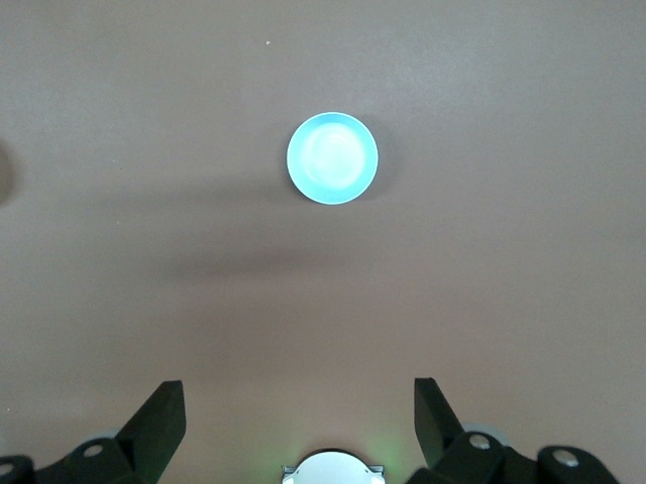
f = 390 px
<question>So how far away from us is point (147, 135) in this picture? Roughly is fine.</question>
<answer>22 inches from the camera.</answer>
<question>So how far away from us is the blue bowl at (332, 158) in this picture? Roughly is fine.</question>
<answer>22 inches from the camera.</answer>
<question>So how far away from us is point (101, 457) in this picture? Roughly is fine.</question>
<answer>4 inches from the camera.</answer>
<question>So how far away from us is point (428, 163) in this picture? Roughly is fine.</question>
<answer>22 inches from the camera.</answer>
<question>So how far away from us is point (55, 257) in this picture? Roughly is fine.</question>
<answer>25 inches from the camera.</answer>
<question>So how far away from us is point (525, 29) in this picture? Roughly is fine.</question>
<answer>19 inches from the camera.</answer>
